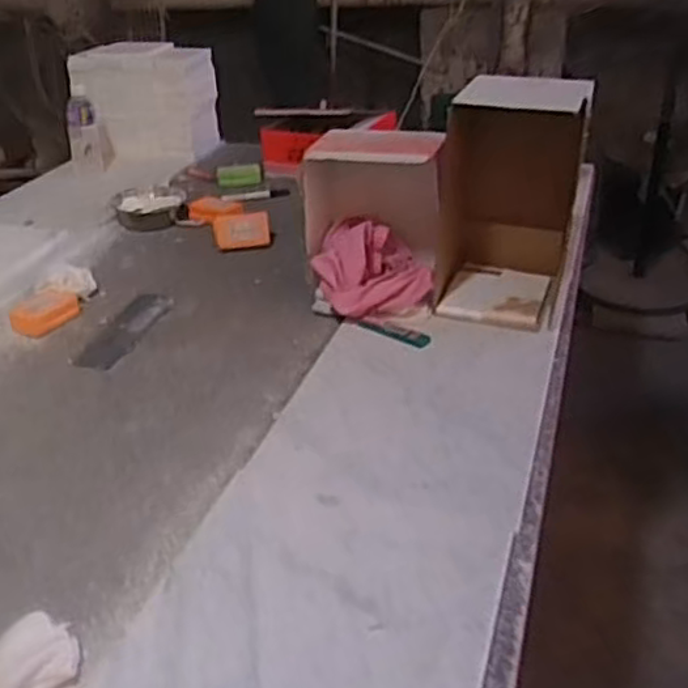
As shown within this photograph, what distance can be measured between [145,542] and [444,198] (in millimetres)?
617

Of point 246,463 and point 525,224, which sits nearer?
point 246,463

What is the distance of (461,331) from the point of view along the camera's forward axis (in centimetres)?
116.5

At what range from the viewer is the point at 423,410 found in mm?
1014

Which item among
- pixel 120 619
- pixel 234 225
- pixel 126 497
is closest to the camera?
pixel 120 619

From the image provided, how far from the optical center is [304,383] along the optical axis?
106.2 centimetres

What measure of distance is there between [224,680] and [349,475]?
0.935 ft

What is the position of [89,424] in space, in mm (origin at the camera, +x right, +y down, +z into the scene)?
(-316, 99, 1000)

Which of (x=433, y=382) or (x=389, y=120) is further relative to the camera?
(x=389, y=120)

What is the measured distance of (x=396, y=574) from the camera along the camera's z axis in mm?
781

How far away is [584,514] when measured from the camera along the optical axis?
1.77 meters

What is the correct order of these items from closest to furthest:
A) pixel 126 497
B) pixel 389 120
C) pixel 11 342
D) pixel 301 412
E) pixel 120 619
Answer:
1. pixel 120 619
2. pixel 126 497
3. pixel 301 412
4. pixel 11 342
5. pixel 389 120

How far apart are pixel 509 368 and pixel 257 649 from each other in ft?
1.78

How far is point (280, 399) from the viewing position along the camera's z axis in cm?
103.7

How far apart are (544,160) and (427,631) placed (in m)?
0.68

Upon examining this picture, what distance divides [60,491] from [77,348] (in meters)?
0.32

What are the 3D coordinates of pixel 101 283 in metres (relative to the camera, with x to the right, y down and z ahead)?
(-0.397, -0.100, 1.310)

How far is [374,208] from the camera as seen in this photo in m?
1.23

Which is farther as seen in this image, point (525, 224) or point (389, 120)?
point (389, 120)

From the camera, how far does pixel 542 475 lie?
3.035 feet

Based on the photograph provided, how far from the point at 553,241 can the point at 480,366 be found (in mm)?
242

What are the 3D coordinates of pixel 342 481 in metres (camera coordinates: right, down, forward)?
(-0.003, 0.150, 0.895)

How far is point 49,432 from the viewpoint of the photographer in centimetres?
98.5
